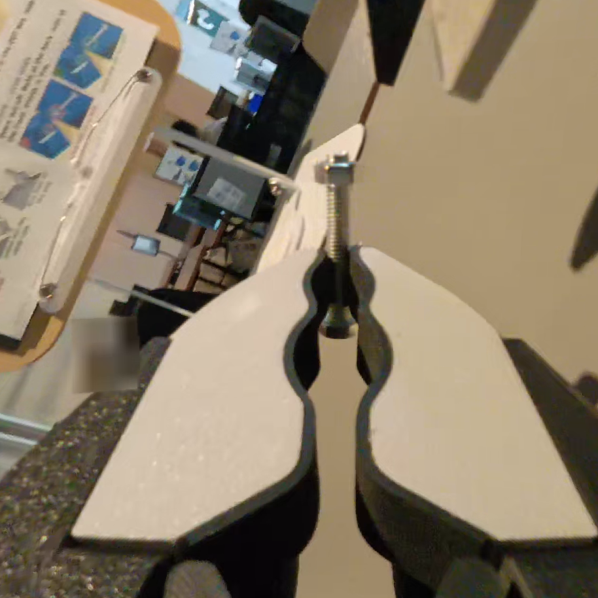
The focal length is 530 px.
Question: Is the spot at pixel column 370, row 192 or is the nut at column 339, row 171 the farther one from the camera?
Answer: The spot at pixel column 370, row 192, by depth.

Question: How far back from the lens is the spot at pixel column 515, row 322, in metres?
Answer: It's 0.175 metres away.

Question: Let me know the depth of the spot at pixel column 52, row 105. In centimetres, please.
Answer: Depth: 44.5 centimetres.

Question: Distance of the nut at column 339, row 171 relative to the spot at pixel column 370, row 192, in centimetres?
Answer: I'd say 23.3 centimetres.

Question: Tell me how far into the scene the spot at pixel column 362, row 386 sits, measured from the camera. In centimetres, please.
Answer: About 25.4 centimetres from the camera.

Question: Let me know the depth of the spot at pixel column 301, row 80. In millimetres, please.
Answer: I'd say 2578 millimetres.

